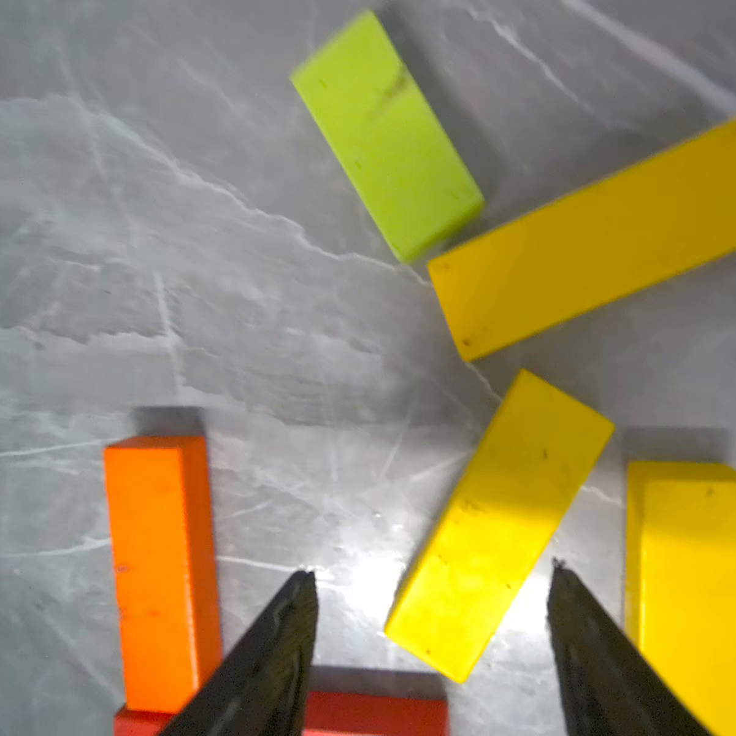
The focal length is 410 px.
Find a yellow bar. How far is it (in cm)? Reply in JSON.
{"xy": [543, 443], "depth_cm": 12.2}
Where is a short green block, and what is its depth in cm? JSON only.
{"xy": [383, 131], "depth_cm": 12.0}
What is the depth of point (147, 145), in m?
0.144
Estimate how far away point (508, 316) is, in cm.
12.0
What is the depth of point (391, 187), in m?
0.121
